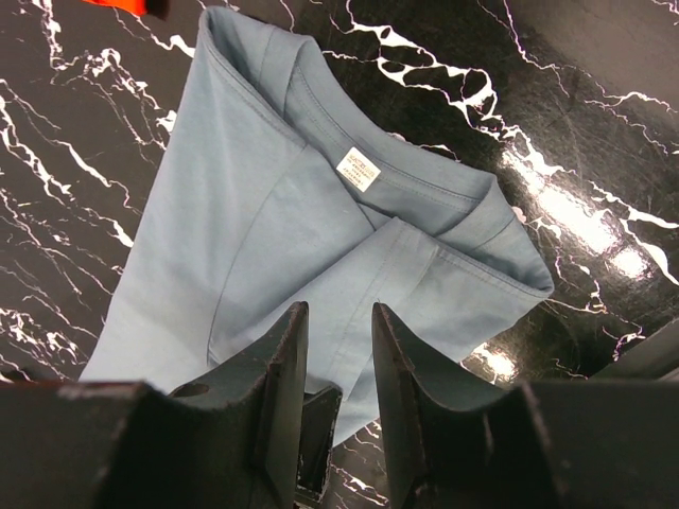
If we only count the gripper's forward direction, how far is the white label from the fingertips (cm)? ~14.4 cm
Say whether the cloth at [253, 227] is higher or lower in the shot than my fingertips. higher
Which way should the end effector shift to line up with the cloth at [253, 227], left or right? left
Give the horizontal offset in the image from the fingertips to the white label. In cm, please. right by 1.1 cm
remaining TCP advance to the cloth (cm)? ~15.1 cm
